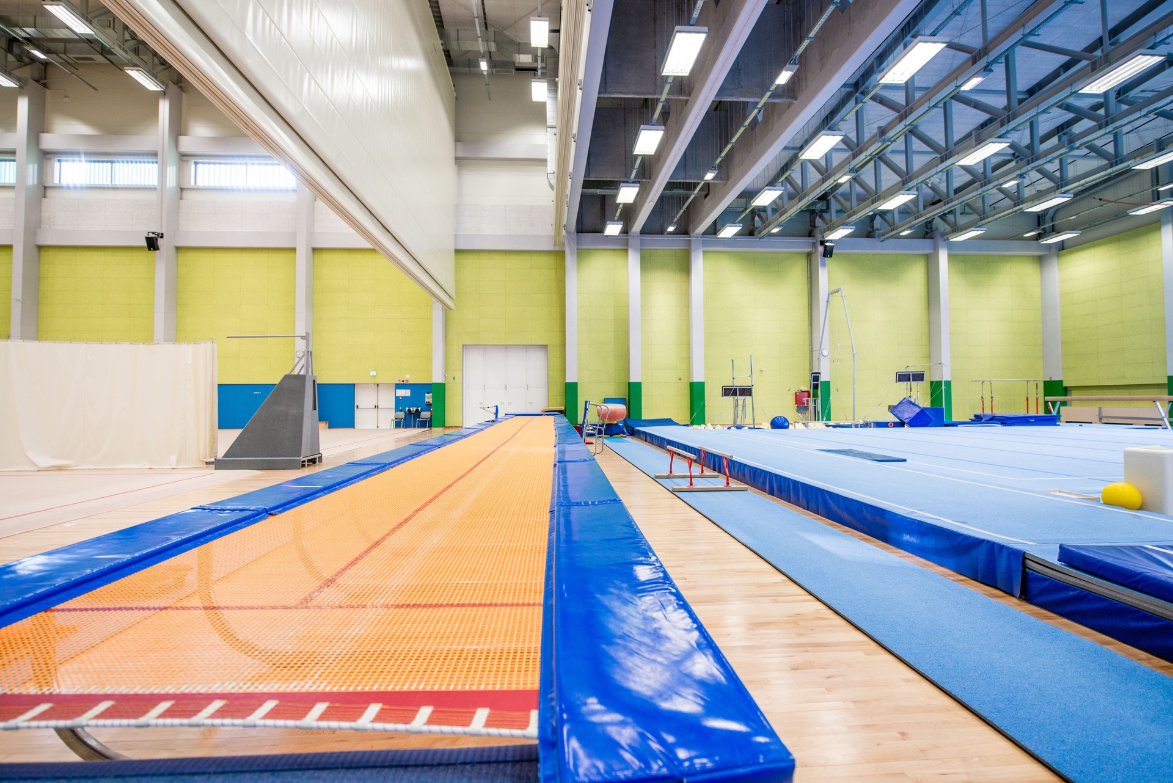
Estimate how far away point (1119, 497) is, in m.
3.52
